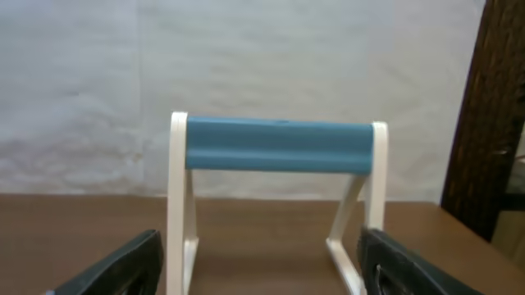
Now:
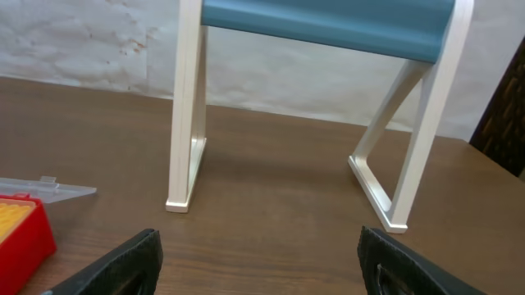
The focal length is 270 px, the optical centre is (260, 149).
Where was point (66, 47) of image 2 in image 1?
[73, 164]
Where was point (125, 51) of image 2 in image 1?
[125, 161]
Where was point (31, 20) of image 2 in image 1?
[46, 146]
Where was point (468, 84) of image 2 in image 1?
[425, 155]
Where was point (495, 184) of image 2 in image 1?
[462, 250]
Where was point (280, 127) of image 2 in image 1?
[265, 214]
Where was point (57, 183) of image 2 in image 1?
out of view
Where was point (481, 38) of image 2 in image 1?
[424, 119]
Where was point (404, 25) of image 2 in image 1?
[339, 150]
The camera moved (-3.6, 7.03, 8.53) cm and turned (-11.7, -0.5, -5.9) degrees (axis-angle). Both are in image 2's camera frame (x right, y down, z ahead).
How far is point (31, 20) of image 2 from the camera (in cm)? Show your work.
Match in image 1: (46, 146)
Lens distortion: small
Without the rotation = (46, 146) rotated by (11.7, 0.5, 5.9) degrees = (47, 68)
Parallax in y = 68 − 20 = 48 px
Pixels from centre = 68 − 149 = -81 px
Depth = (focal length × move down − pixels from centre × move ahead) ÷ parallax = (270 × 7.03 − (-81) × 8.53) ÷ 48 = (1898.1 − (-690.93)) ÷ 48 = 2589.03 ÷ 48 = 53.9 cm
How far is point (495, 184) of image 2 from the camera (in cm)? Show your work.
Match in image 1: (462, 250)
Lens distortion: small
Without the rotation = (462, 250) rotated by (11.7, 0.5, 5.9) degrees = (445, 210)
Parallax in x = 445 − 495 = -50 px
Pixels from centre = 445 − 260 = 185 px
Depth = (focal length × move right − pixels from centre × move ahead) ÷ parallax = (270 × (-3.6) − 185 × 8.53) ÷ (-50) = (-972 − 1578.05) ÷ (-50) = -2550.05 ÷ (-50) = 51.0 cm
